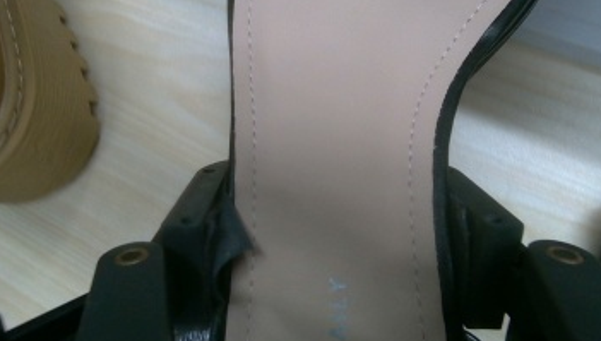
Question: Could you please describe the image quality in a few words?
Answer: Slightly soft and grainy.

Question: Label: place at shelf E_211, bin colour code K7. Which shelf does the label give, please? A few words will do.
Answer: Shelf E_211

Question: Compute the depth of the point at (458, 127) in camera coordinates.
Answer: approximately 166 mm

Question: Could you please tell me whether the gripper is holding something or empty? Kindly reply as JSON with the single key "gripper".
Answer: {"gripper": "holding something"}

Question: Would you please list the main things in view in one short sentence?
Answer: There is a beige stitched piece with black edges, black gripper fingers, a tan item with a notched edge, and a pale wood-grain surface.

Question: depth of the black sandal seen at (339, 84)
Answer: approximately 86 mm

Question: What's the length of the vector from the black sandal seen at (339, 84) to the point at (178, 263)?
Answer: approximately 52 mm

